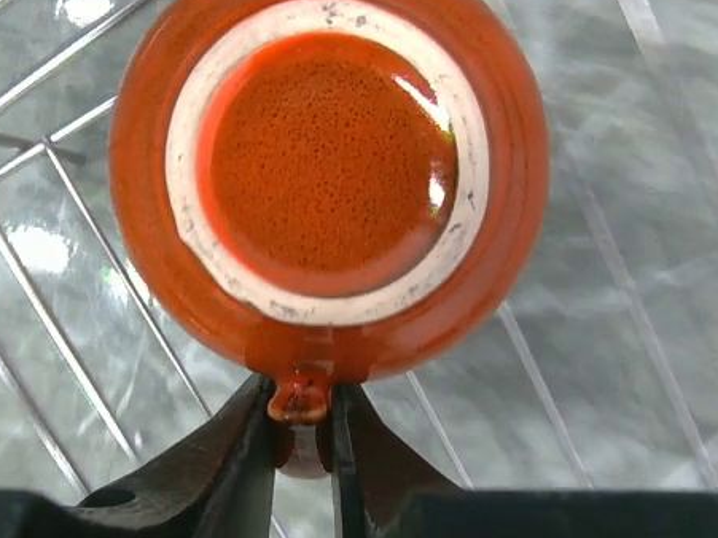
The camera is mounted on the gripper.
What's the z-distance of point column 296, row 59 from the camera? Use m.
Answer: 0.099 meters from the camera.
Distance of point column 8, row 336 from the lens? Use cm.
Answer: Roughly 21.1 centimeters from the viewpoint.
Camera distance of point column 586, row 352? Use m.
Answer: The depth is 0.198 meters.
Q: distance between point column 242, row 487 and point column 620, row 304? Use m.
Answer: Close to 0.147 meters.
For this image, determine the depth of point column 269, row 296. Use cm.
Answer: The depth is 10.3 centimeters.
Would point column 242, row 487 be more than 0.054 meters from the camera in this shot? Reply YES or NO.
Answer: YES
